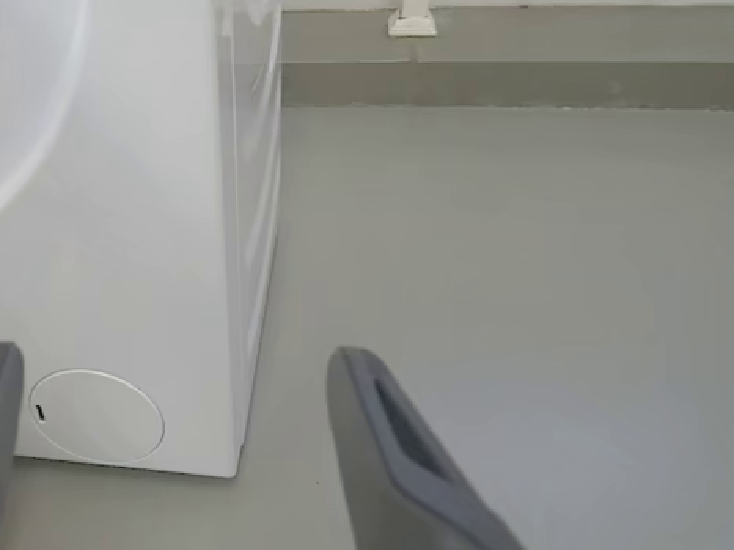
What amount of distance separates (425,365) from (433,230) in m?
0.223

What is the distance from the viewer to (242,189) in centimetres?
51.9

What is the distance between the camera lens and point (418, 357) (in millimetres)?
743

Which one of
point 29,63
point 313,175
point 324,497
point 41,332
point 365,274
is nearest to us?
point 29,63

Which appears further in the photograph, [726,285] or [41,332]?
[726,285]

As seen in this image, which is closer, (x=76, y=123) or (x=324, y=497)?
(x=76, y=123)

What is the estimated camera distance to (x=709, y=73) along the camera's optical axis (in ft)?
3.793

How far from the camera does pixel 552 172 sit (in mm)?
1026

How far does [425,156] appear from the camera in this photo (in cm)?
105.6

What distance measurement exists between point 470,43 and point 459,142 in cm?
18.7

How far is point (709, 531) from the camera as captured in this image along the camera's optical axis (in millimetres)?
616

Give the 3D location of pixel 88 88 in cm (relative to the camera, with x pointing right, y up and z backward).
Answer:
(-14.8, 10.2, -39.8)

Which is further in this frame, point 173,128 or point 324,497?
point 324,497

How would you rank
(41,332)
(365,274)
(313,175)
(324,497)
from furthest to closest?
(313,175)
(365,274)
(324,497)
(41,332)

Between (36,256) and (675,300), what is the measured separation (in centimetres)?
60.9

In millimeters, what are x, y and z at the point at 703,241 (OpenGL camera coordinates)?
(334, 36, -914)

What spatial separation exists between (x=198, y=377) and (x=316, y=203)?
456 mm

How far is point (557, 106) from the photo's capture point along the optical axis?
3.849 feet

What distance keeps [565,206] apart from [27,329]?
65.4 centimetres

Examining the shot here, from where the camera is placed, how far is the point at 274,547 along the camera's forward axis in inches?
22.35

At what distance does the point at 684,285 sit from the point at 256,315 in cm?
42.9

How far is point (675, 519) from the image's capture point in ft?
2.038

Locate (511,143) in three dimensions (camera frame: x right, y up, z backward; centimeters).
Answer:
(18.0, 17.1, -108.9)
